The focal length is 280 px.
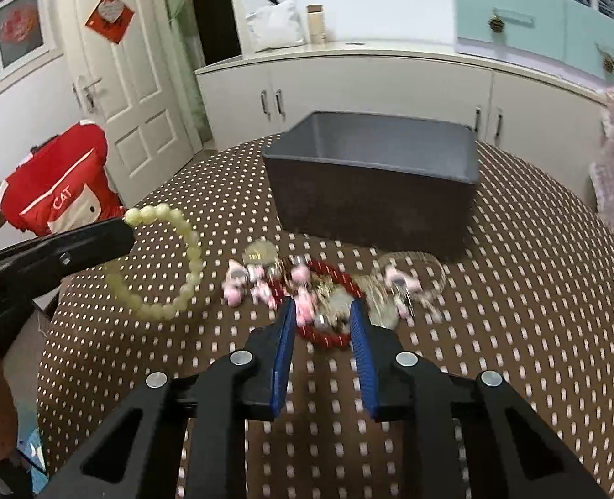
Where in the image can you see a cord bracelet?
[409,276]

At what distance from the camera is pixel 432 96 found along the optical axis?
0.68m

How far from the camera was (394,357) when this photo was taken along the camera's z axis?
82 mm

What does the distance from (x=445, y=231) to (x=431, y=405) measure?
12.7 cm

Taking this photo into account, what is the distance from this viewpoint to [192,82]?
186.1 centimetres

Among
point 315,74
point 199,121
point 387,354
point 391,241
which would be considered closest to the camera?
point 387,354

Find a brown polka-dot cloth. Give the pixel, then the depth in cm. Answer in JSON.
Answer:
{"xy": [527, 303], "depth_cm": 14.1}

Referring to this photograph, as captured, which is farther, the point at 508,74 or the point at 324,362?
the point at 508,74

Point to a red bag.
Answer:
[57,185]

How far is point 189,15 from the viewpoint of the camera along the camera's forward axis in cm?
155.1

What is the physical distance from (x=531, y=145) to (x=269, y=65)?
2.986ft

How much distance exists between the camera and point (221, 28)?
1.59m

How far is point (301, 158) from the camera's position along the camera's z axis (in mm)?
171

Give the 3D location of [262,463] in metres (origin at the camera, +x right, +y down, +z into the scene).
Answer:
(-0.023, 0.105, 0.108)

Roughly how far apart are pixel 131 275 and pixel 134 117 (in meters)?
1.82

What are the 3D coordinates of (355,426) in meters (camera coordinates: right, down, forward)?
(0.023, 0.087, 0.117)

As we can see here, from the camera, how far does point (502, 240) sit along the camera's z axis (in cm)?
18.2

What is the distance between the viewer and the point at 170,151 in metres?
1.86

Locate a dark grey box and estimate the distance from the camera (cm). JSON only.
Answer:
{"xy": [372, 185], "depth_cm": 16.2}

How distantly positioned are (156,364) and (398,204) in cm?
18.4

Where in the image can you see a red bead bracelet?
(336,281)

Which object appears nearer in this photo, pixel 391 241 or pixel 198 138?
pixel 391 241
